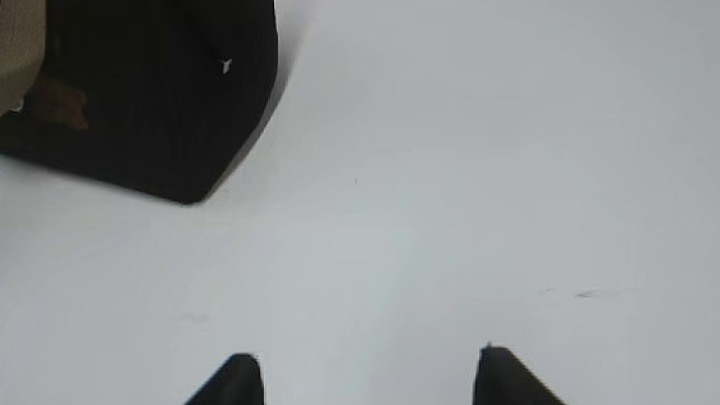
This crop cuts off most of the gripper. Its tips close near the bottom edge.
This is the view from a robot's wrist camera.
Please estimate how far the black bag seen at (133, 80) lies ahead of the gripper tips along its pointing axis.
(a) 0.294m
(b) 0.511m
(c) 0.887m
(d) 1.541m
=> a
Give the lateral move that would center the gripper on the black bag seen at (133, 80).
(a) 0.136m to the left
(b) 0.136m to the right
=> a
